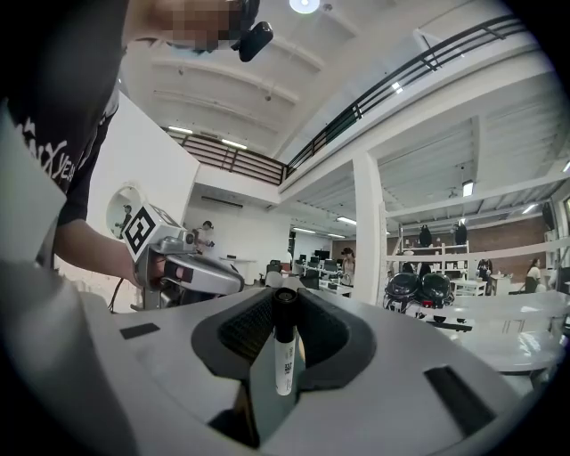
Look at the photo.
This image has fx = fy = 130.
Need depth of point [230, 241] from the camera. 3820 mm.
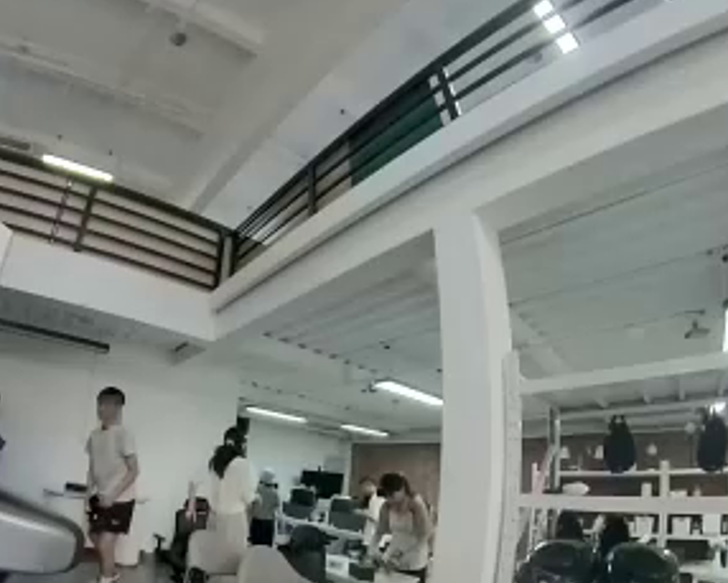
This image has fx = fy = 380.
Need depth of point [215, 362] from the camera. 4464 mm.
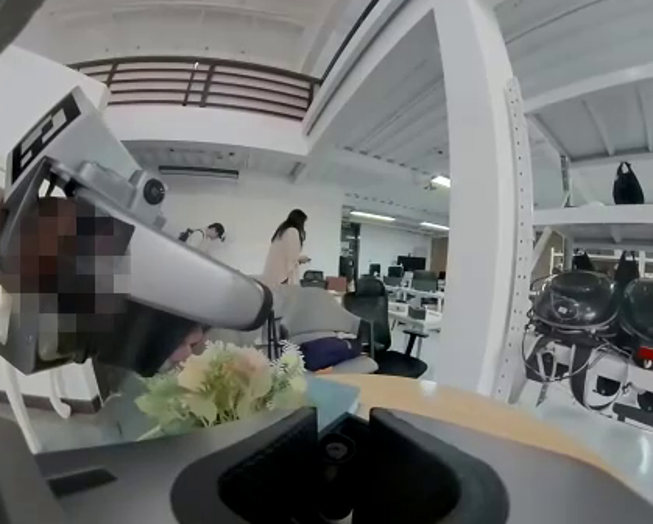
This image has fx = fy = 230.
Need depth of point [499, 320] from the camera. 674 mm.
